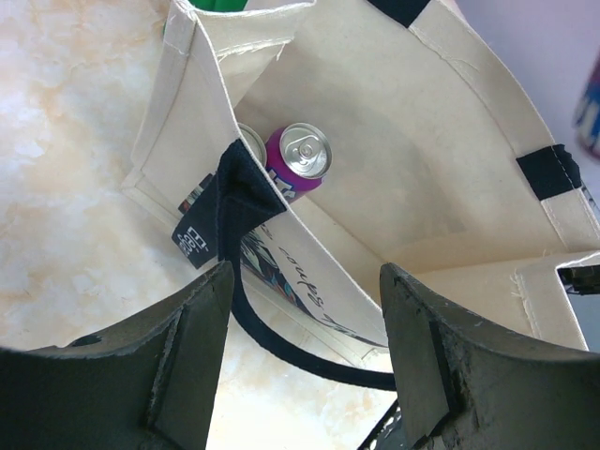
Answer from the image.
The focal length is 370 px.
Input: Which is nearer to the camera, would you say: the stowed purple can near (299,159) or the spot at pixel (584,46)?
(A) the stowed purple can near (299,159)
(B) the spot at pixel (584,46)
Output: (A) the stowed purple can near (299,159)
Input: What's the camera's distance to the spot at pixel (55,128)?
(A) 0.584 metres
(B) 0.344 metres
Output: (B) 0.344 metres
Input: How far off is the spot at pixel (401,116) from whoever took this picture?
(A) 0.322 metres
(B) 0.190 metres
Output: (A) 0.322 metres
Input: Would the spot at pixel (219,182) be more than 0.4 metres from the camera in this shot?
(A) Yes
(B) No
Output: (B) No
